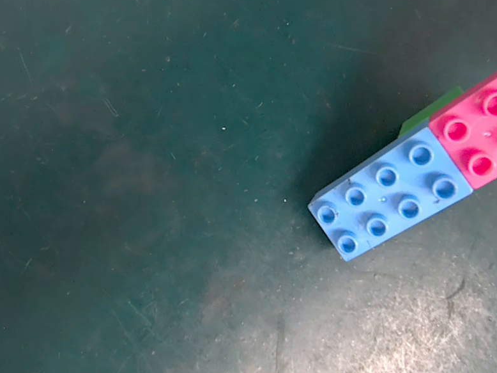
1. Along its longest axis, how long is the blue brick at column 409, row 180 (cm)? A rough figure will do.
I'd guess 6 cm.
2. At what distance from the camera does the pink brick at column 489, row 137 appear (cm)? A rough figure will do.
Looks like 16 cm.
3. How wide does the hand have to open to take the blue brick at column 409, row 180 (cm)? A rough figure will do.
Something like 3 cm.
